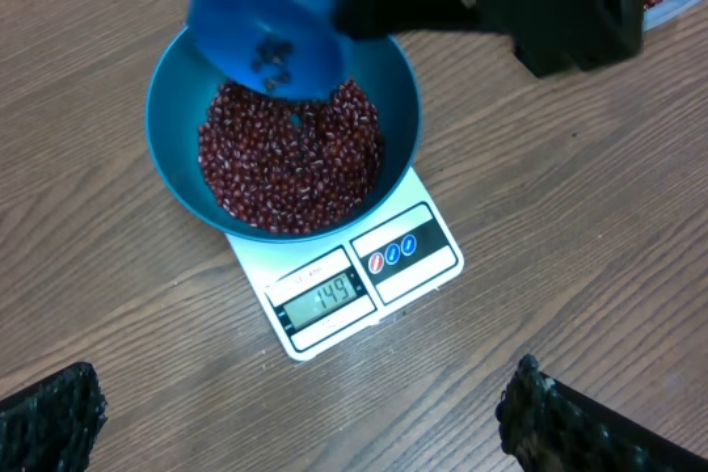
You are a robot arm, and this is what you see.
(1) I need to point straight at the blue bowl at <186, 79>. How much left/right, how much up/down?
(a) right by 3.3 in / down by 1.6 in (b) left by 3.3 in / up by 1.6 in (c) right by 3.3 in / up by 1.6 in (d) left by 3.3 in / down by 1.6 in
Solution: (b)
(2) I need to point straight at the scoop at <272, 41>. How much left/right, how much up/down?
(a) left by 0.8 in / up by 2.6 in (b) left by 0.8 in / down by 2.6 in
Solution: (a)
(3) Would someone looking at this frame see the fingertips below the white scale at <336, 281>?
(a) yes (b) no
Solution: (a)
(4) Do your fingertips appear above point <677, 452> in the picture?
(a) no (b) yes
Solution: (b)
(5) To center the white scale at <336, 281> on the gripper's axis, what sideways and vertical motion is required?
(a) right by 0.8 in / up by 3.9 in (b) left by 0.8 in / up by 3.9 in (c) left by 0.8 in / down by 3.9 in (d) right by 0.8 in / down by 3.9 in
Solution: (d)
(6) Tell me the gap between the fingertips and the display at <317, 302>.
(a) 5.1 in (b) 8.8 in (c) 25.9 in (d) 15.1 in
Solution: (b)
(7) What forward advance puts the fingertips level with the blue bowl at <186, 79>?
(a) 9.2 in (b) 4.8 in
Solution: (a)
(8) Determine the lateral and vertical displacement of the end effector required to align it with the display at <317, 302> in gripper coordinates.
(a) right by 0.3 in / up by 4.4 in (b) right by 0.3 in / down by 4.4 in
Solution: (b)
